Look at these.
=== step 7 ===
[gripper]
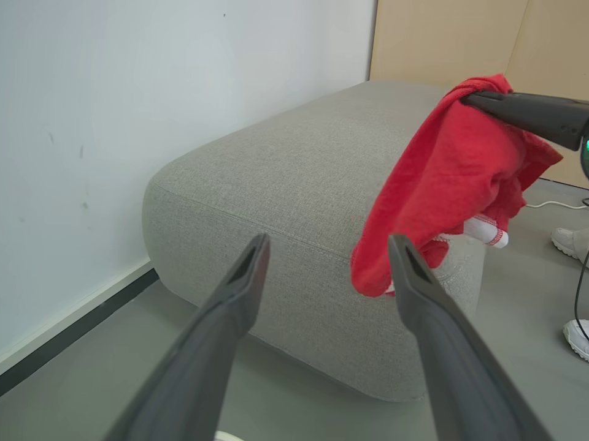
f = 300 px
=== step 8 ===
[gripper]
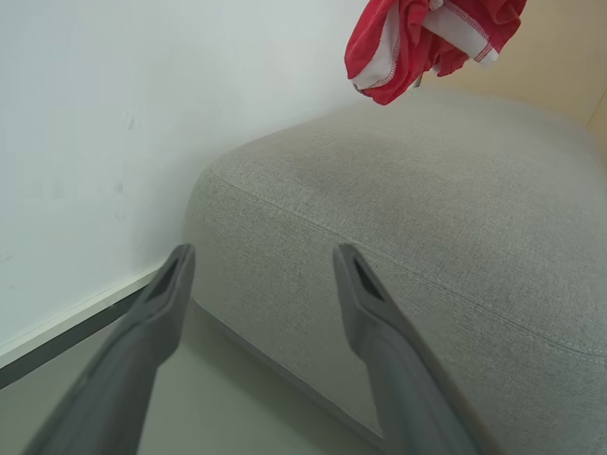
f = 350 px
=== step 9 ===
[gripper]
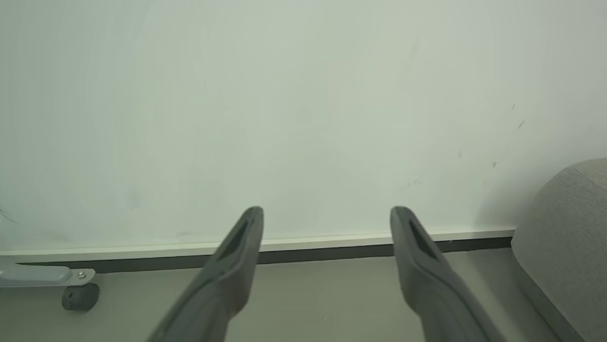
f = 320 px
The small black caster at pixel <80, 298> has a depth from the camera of 58.7 cm.
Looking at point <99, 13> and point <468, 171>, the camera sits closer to point <99, 13>.
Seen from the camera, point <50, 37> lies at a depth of 50.5 cm.
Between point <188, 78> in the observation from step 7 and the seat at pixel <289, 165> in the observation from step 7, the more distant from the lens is point <188, 78> in the observation from step 7.
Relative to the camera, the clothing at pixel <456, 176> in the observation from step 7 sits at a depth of 19.7 cm.
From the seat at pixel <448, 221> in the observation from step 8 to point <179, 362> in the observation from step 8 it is 45.4 cm.
